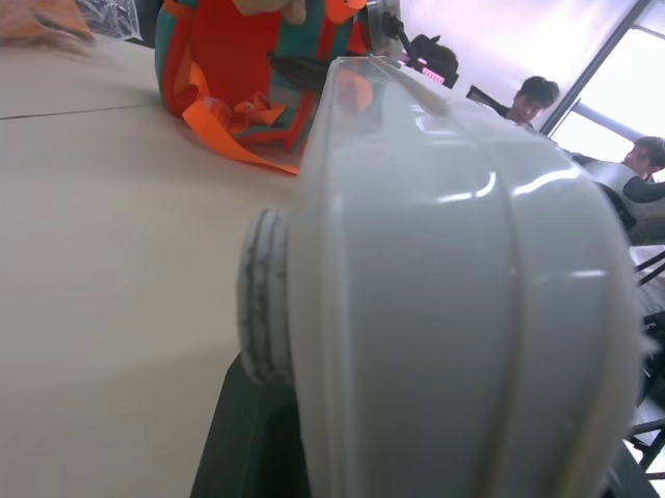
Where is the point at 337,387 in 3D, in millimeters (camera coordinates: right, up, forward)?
(1, -16, 47)

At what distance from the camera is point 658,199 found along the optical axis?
14.10 inches

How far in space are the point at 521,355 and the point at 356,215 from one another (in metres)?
0.025

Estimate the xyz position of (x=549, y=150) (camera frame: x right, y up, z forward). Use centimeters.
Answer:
(3.2, 1.5, 6.0)

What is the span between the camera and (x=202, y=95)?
0.403 m

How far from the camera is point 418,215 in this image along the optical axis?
5.0 centimetres

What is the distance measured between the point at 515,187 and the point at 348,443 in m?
0.038

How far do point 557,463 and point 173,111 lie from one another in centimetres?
42.5

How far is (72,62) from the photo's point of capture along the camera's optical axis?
1.266 feet

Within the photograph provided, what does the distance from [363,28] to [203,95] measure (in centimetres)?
16.7

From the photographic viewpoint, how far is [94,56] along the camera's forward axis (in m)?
0.418

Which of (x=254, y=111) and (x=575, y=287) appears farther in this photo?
(x=254, y=111)

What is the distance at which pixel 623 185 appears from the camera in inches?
14.56

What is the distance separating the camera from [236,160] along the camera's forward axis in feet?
1.251

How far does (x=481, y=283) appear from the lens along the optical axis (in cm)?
4.8

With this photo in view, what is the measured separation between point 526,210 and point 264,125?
0.399 meters

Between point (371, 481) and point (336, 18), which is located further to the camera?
point (336, 18)

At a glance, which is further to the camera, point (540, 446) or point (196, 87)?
point (196, 87)

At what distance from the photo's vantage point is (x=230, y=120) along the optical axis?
409mm

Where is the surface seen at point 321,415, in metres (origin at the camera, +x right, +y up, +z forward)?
(-0.001, -0.020, 0.048)
